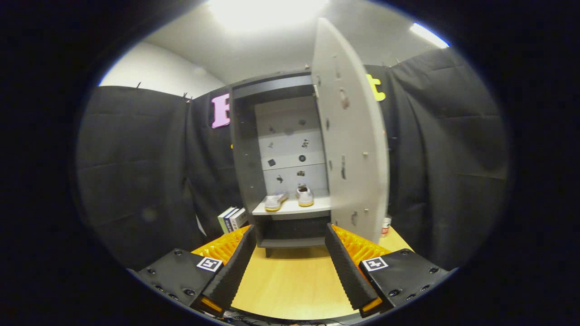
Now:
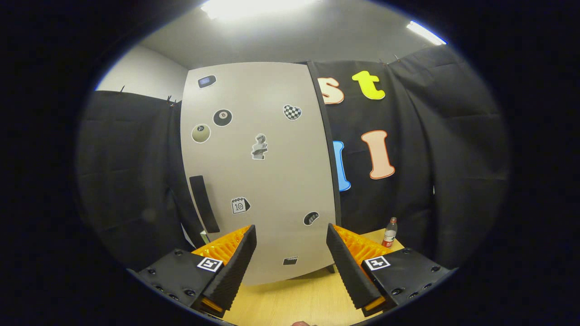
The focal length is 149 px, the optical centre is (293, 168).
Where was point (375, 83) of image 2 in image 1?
[376, 86]
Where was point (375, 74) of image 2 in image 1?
[377, 77]
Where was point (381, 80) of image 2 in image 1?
[383, 83]
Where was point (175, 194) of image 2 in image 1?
[191, 184]
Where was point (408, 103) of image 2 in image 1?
[407, 105]
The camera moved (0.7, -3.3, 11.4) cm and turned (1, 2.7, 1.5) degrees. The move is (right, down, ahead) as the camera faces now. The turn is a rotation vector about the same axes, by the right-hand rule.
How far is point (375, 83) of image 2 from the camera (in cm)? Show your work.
Same point in image 1: (376, 86)
Lens distortion: too large to triangulate
Depth ≈ 69.8 cm
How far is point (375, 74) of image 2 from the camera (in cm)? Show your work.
Same point in image 1: (377, 77)
Lens distortion: too large to triangulate
Depth ≈ 68.9 cm
